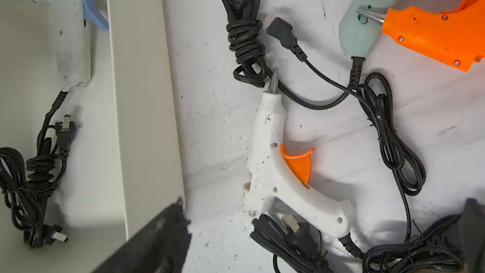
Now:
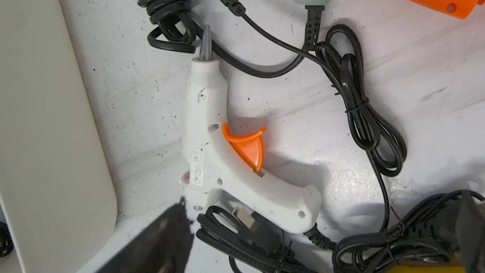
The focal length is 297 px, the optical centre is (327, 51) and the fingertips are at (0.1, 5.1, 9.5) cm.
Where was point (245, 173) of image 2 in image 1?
[295, 183]
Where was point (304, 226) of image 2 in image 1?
[341, 231]
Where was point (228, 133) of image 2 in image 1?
[284, 152]
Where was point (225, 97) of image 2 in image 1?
[283, 123]
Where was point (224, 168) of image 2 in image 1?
[280, 178]
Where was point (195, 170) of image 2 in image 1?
[256, 179]
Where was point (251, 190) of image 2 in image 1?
[300, 198]
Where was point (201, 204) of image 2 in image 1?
[257, 209]
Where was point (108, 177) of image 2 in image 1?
[182, 185]
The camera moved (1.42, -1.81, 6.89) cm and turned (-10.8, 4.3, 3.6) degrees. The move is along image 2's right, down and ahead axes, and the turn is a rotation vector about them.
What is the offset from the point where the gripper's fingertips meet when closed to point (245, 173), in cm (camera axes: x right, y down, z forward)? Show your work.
In image 1: (295, 183)
Lens distortion: small
With the camera's turn undone = (295, 183) rotated by (10.8, -4.3, -3.6) degrees = (281, 124)
Disparity in y = 124 - 173 = -49 px
Pixels from centre = 124 - 51 = 73 px
Depth = (focal length · move down - pixels from centre · move ahead) / disparity = (297 · (-1.81) - 73 · 6.89) / (-49) = (-537.57 - 502.97) / (-49) = -1040.54 / (-49) = 21.2 cm
Right of the camera ≈ -5.9 cm
Down from the camera ≈ 8.1 cm
Offset = (right, down, depth) - fingertips = (-5.9, 8.1, 21.2) - (0.1, 5.1, 9.5) = (-6.0, 3.0, 11.7) cm
Between the fingers? no
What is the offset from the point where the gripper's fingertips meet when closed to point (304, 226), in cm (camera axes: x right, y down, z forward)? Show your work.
In image 1: (341, 231)
Lens distortion: small
With the camera's turn undone = (341, 231) rotated by (10.8, -4.3, -3.6) degrees = (327, 161)
Disparity in y = 161 - 226 = -65 px
Pixels from centre = 161 - 51 = 110 px
Depth = (focal length · move down - pixels from centre · move ahead) / disparity = (297 · (-1.81) - 110 · 6.89) / (-65) = (-537.57 - 757.9) / (-65) = -1295.47 / (-65) = 19.9 cm
Right of the camera ≈ -1.6 cm
Down from the camera ≈ 10.8 cm
Offset = (right, down, depth) - fingertips = (-1.6, 10.8, 19.9) - (0.1, 5.1, 9.5) = (-1.7, 5.7, 10.4) cm
Between the fingers? no
